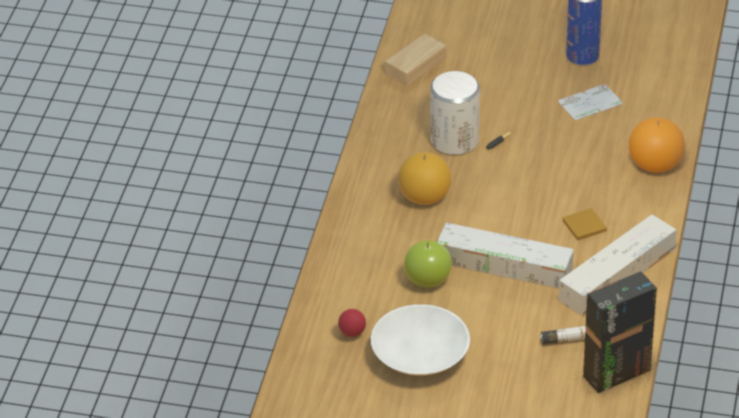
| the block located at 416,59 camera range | 4.2 m. |
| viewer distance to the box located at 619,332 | 3.6 m. |
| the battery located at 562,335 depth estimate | 3.7 m. |
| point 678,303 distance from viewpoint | 5.0 m. |
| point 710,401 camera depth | 4.8 m. |
